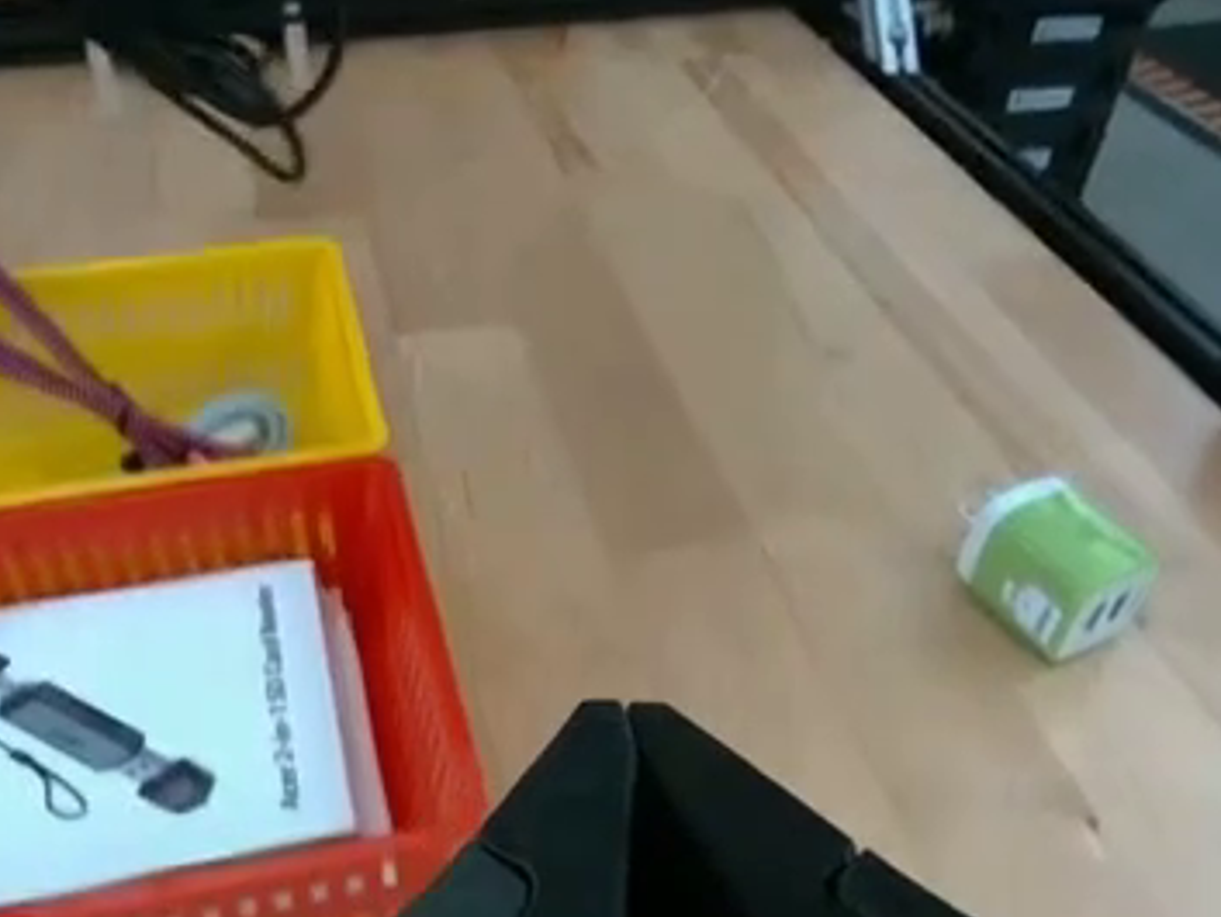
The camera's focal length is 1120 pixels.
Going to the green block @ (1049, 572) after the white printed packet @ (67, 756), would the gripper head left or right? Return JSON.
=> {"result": "right"}
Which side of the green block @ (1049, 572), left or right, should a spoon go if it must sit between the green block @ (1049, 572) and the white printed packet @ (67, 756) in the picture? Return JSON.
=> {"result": "left"}
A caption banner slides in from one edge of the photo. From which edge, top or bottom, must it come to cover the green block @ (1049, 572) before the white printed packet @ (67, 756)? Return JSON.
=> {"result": "top"}
